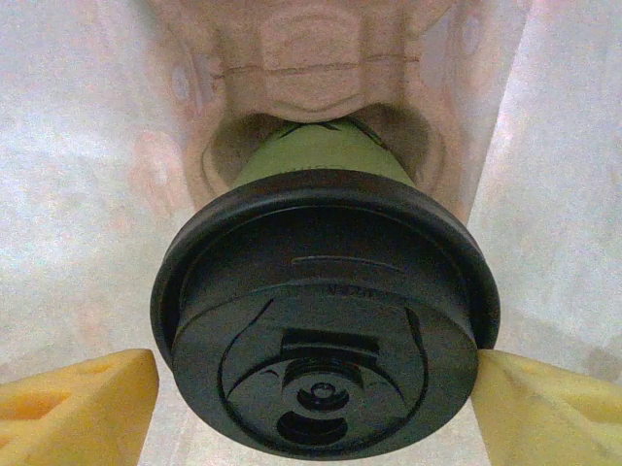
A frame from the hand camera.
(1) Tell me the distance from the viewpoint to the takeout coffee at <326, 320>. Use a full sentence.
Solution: Judging by eye, the takeout coffee at <326, 320> is 7.8 centimeters from the camera.
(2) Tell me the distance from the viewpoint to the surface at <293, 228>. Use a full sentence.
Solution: Judging by eye, the surface at <293, 228> is 8.3 centimeters from the camera.
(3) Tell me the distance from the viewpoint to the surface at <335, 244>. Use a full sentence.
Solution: Judging by eye, the surface at <335, 244> is 7.9 centimeters from the camera.
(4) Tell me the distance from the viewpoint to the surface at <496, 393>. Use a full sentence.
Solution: Judging by eye, the surface at <496, 393> is 8.3 centimeters from the camera.
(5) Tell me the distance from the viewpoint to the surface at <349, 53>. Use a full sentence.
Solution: Judging by eye, the surface at <349, 53> is 12.7 centimeters from the camera.
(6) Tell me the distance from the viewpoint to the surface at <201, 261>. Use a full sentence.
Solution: Judging by eye, the surface at <201, 261> is 9.1 centimeters from the camera.
